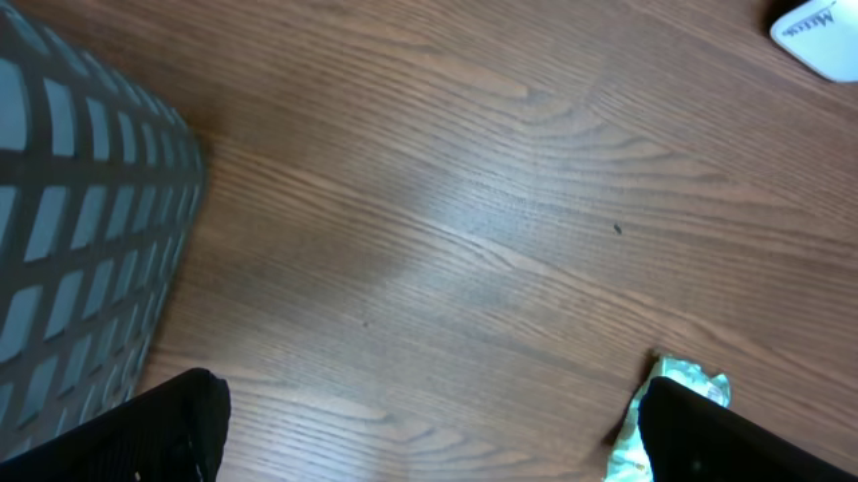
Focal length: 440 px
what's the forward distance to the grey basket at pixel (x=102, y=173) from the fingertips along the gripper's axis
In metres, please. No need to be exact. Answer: Approx. 0.09 m
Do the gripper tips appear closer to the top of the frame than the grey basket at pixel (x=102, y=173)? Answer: No
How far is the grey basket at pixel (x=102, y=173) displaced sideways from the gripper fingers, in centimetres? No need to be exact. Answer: 12 cm left
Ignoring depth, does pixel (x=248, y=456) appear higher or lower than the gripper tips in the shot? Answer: Lower
